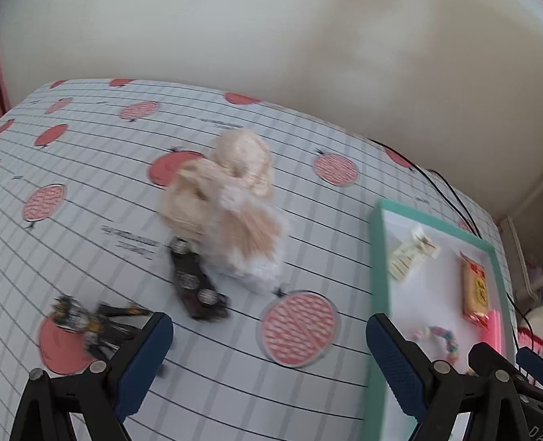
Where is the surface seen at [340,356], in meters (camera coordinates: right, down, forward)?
(0.057, 0.110, 0.175)

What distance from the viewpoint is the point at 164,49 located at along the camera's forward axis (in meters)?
0.419

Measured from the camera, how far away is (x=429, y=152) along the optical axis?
1.376 feet

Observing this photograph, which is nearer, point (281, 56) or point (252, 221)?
point (252, 221)

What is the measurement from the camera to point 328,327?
18.9cm

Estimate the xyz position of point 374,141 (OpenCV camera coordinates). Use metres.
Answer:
(0.179, -0.141, 0.394)

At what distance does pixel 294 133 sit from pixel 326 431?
36.0cm

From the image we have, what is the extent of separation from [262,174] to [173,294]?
142mm

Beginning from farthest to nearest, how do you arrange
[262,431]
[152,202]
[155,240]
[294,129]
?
1. [294,129]
2. [152,202]
3. [155,240]
4. [262,431]

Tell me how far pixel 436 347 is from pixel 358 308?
0.339ft

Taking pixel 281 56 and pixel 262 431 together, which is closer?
pixel 262 431

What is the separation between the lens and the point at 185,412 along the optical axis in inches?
5.05

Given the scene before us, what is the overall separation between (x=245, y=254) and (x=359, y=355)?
12.9 centimetres

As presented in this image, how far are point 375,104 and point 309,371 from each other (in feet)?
1.456

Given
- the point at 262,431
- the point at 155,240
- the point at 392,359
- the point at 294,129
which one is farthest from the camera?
the point at 294,129

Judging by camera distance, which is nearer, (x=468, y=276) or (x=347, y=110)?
(x=468, y=276)

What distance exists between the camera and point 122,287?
17.5 centimetres

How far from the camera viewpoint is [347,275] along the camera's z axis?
0.733 ft

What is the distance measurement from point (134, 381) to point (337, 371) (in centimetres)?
16.0

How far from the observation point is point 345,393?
0.155m

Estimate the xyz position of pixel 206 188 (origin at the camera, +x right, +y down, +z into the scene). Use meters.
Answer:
(-0.057, -0.028, 0.212)

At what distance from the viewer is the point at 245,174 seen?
0.240 m

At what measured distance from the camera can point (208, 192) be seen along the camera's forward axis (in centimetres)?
20.9
